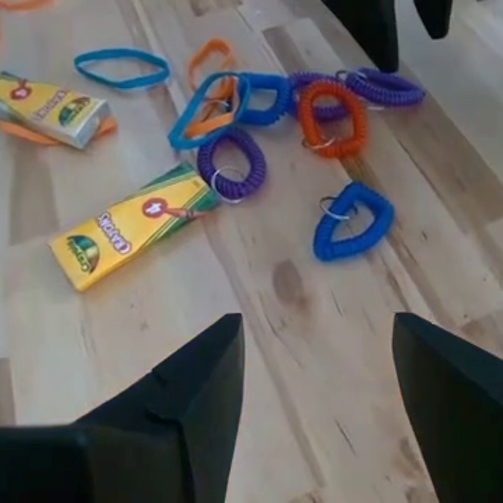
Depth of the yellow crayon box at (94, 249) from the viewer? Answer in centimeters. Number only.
25.8

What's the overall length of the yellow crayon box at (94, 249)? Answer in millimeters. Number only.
95

